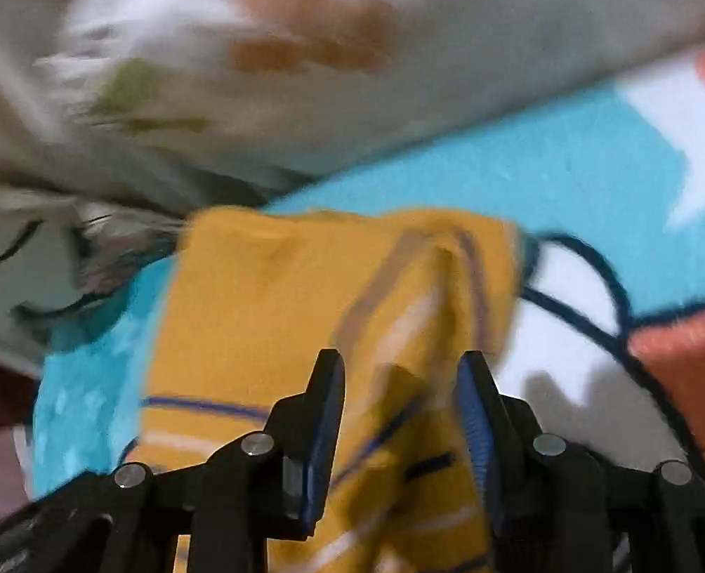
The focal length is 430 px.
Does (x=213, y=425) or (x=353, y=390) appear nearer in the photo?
(x=353, y=390)

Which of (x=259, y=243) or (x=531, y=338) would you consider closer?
(x=531, y=338)

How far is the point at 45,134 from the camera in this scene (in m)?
0.290

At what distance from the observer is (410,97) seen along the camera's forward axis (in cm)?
20.2

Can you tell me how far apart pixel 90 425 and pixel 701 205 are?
554 millimetres

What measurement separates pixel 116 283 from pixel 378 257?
1.209ft

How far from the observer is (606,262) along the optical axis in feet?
0.519

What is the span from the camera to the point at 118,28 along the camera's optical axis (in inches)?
6.69

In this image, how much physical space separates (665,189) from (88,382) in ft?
1.852

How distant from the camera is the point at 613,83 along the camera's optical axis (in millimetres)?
174

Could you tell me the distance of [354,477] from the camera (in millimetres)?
136

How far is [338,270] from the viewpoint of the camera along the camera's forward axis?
17.9 centimetres

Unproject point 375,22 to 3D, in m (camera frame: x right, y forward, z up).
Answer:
(0.007, 0.155, 0.109)

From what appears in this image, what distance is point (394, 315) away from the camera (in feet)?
0.498

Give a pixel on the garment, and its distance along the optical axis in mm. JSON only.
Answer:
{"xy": [277, 314], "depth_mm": 186}

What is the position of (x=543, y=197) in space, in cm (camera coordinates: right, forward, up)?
(8.9, 18.6, 4.1)

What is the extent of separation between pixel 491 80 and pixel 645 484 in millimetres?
187

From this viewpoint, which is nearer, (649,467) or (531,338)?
(649,467)
